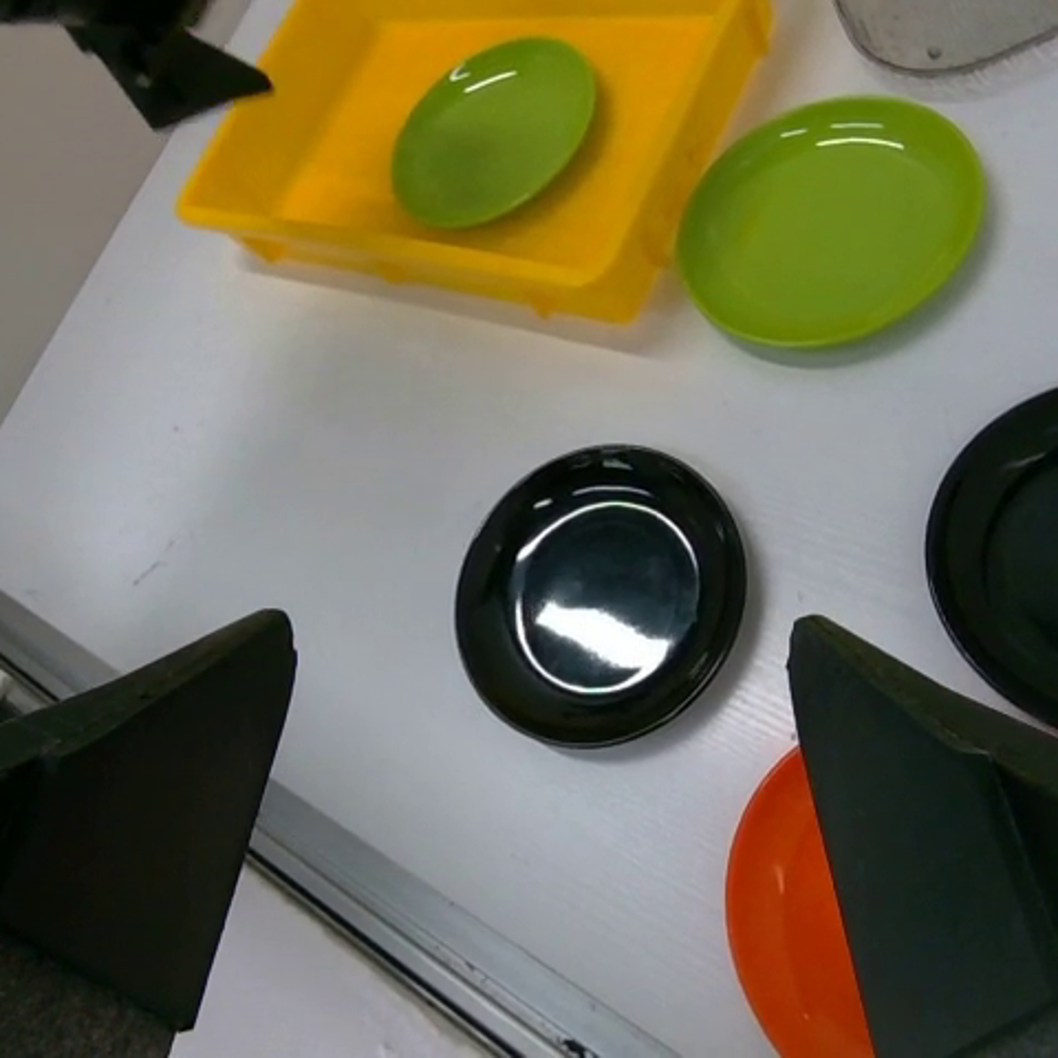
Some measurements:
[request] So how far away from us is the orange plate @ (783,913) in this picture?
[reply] About 34.1cm
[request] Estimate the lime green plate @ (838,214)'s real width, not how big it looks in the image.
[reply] About 15.0cm
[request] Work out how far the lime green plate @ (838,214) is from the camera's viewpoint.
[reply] About 44.4cm
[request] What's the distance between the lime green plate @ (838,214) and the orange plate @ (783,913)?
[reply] About 33.5cm
